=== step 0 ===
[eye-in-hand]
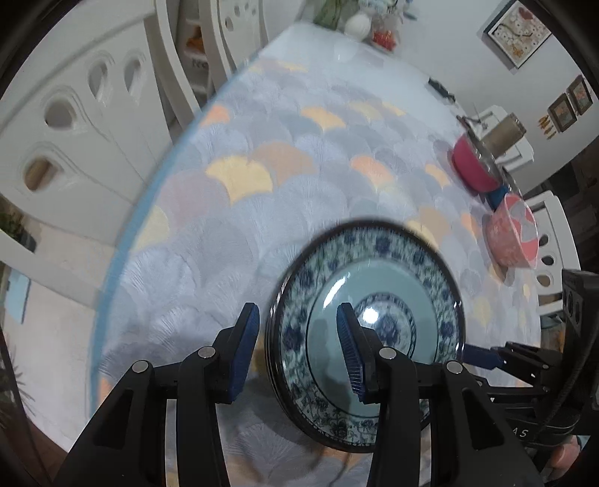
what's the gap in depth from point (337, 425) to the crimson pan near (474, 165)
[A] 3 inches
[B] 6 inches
[B] 6 inches
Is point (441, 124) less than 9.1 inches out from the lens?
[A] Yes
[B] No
[B] No
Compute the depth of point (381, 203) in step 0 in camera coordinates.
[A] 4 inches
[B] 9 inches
[B] 9 inches
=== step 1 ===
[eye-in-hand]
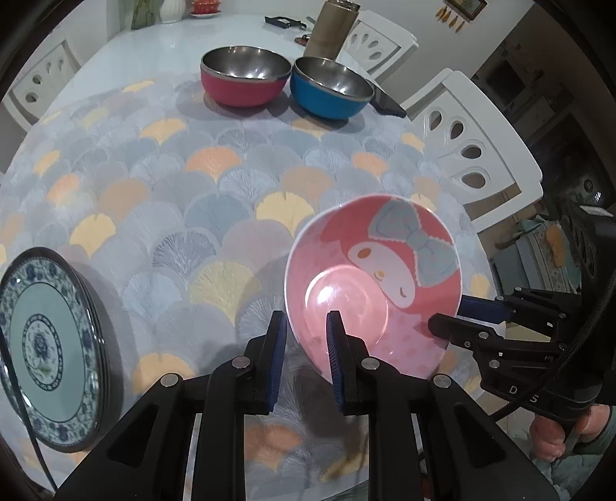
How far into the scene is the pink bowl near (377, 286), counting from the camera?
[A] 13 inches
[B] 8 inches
[B] 8 inches
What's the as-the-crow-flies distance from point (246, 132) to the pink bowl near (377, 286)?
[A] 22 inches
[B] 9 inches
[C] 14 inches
[B] 9 inches
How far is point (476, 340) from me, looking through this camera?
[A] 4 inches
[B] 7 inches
[A] 4 inches
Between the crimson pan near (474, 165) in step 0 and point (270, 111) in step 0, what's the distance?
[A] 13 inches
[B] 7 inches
[A] 13 inches
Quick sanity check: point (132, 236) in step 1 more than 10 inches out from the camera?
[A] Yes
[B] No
[B] No
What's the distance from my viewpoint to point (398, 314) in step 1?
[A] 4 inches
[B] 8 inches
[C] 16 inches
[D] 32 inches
[B] 8 inches
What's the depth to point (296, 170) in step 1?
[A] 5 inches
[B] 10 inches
[B] 10 inches
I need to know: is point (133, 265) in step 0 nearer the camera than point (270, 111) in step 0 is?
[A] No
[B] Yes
[B] Yes
